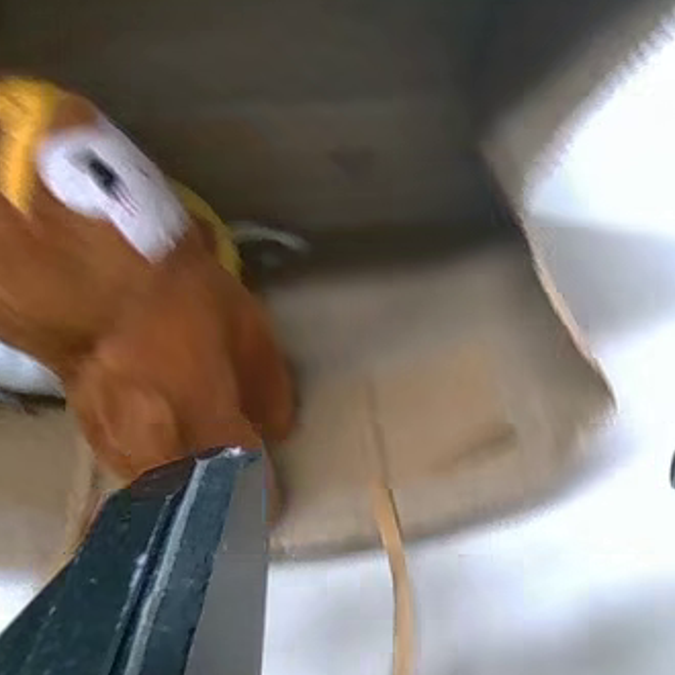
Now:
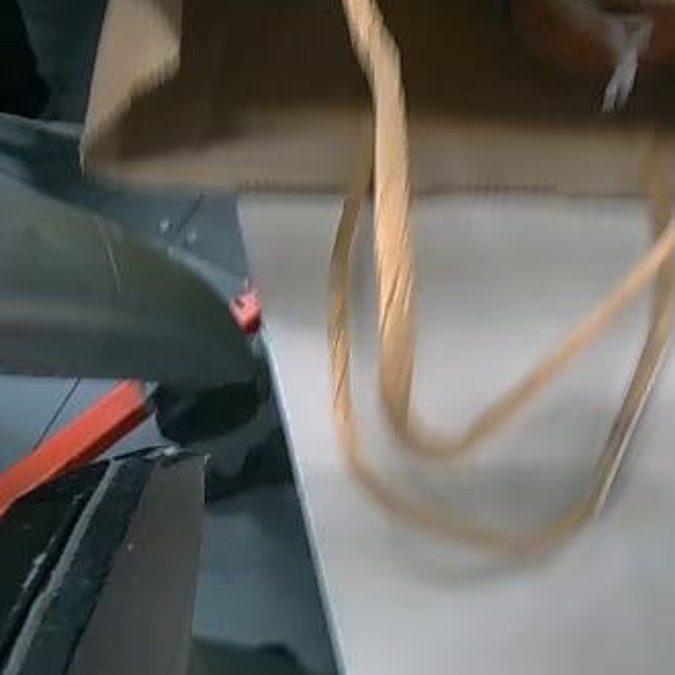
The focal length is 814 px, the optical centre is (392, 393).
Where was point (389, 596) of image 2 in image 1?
out of view
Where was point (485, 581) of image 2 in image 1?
out of view
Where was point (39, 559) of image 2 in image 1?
on the gripper
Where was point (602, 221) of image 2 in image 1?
hidden
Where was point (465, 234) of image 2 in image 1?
out of view
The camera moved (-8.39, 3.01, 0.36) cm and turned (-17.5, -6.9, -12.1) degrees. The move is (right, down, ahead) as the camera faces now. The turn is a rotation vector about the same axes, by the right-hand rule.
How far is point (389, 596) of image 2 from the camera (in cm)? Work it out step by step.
In image 1: out of view, so can't triangulate
Depth ≈ 16.3 cm
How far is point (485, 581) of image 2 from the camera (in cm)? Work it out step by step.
In image 1: out of view, so can't triangulate
Depth ≈ 16.3 cm
